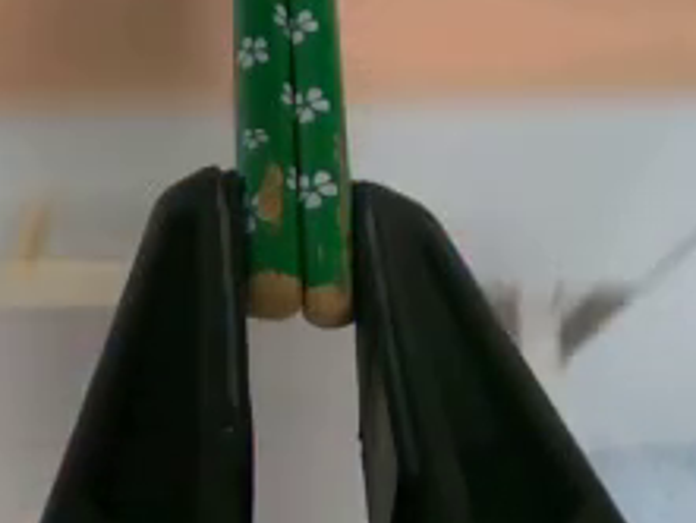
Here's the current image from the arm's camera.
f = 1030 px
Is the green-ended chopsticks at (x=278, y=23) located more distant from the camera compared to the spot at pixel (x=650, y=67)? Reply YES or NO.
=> NO.
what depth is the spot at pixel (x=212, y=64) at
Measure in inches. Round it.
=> 11 in.
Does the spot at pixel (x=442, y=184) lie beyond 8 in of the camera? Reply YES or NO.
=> YES.
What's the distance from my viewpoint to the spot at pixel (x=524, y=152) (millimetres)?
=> Depth: 375 mm.
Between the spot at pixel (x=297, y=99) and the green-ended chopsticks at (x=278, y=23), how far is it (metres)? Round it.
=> Close to 0.01 m.
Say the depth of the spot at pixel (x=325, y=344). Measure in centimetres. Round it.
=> Maybe 67 cm.
